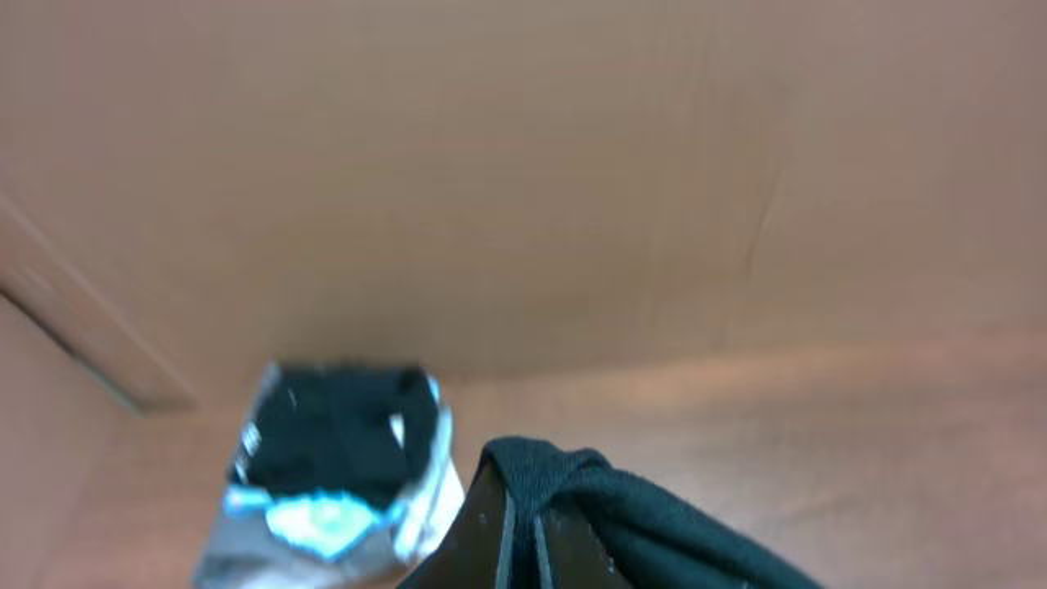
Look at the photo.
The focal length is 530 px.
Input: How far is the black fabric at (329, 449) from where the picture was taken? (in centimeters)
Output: Around 59.6 cm.
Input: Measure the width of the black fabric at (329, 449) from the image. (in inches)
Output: Roughly 5.8 in.
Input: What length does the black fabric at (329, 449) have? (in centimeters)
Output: Looks like 20.8 cm.
